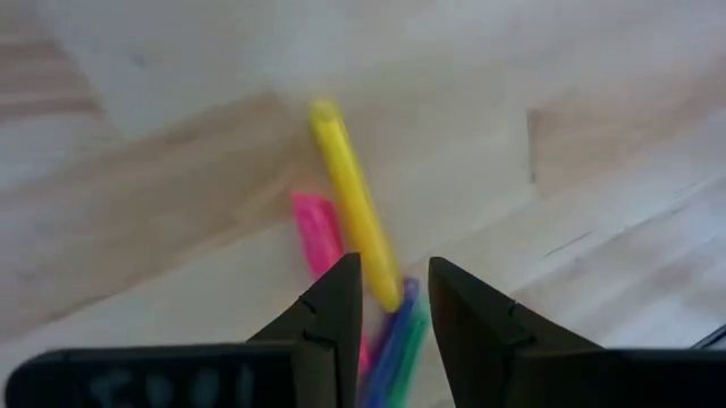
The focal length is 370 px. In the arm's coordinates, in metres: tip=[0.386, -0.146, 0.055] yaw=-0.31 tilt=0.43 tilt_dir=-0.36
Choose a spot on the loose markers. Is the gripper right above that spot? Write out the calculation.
Loose markers: pixel (354, 231)
Spot straight below the gripper: (353, 227)
Gap right in the picture ≈ 0.001 m
Gap up in the picture ≈ -0.003 m
Picture right, in the arm's axes = (cos(yaw), sin(yaw)) = (cos(-0.31), sin(-0.31)) = (0.952, -0.305)
Picture up, in the arm's axes = (-sin(yaw), cos(yaw)) = (0.305, 0.952)
Move = gap right × picture right + gap up × picture up = 0.001 × (0.952, -0.305) + (-0.003) × (0.305, 0.952) = (0.000, -0.003) m
Target = tip + move = (0.386, -0.146) + (0.000, -0.003) = (0.386, -0.149) m
Distance to move = √(0.000² + (-0.003)²) = 0.003 m
Lined up (within 0.02 m)? 0.003 < 0.02, so yes
